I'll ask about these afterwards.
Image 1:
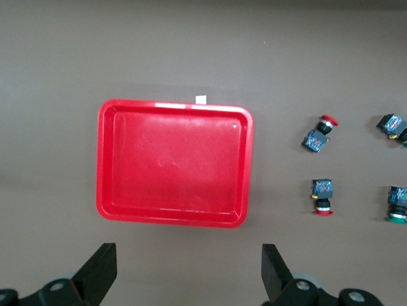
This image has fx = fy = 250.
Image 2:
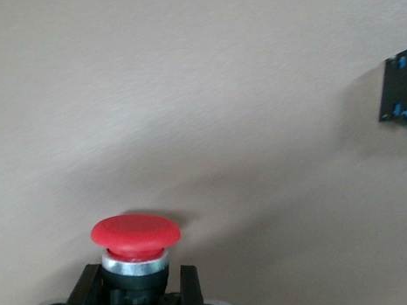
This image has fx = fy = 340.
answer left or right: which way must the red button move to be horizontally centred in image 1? Left.
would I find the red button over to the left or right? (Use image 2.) Left.
